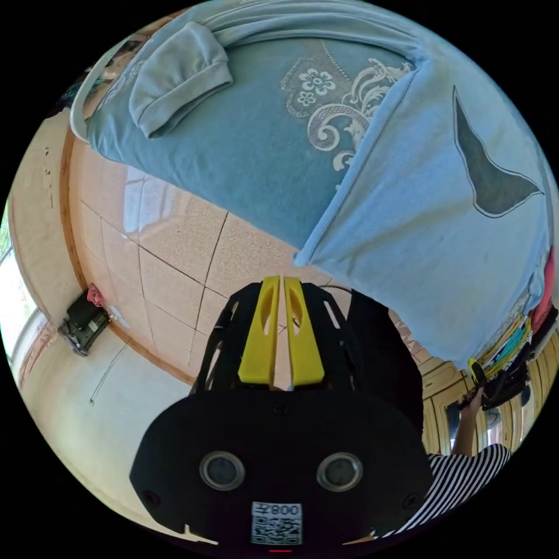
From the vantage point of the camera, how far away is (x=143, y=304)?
1230 mm

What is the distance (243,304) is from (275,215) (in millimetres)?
123

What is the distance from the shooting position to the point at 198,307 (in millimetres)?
1079

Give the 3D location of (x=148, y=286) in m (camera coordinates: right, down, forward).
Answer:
(-1.084, 0.012, 1.060)

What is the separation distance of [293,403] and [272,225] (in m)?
0.181

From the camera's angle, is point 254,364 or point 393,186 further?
point 393,186

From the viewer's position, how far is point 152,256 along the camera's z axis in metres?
0.883

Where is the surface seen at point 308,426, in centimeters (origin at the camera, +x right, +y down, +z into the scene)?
(0.9, 4.7, 4.1)

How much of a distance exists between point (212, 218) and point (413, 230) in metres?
0.783

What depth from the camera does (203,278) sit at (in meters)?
0.913

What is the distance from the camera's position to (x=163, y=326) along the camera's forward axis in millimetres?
1361

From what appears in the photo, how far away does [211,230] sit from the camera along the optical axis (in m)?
0.739

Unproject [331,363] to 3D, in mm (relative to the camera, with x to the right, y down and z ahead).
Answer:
(22, 35, 67)

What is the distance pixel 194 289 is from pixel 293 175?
1025 millimetres

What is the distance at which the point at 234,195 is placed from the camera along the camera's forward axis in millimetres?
167

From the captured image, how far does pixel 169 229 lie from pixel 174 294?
0.503 meters

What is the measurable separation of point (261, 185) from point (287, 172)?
3.1cm

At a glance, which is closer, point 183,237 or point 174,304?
point 183,237

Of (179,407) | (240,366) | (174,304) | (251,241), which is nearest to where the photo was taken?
(179,407)

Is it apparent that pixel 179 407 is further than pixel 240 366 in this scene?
No

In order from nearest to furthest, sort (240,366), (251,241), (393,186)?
1. (240,366)
2. (393,186)
3. (251,241)

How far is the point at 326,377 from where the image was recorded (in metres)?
0.063

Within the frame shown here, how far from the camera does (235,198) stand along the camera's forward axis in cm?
17.0
